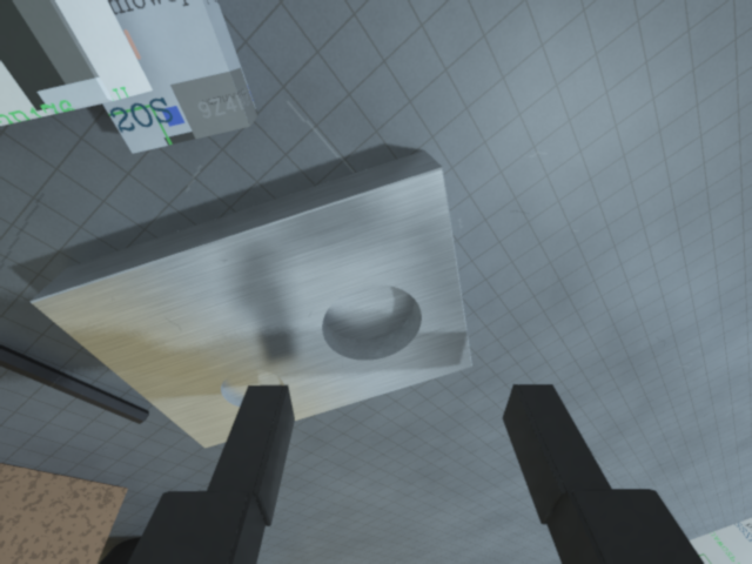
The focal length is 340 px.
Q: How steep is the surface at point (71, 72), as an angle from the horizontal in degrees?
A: approx. 11°
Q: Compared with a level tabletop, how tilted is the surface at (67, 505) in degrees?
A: approx. 90°
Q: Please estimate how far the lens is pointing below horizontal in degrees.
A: approx. 54°
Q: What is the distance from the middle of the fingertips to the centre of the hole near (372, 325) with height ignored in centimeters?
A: approx. 2 cm
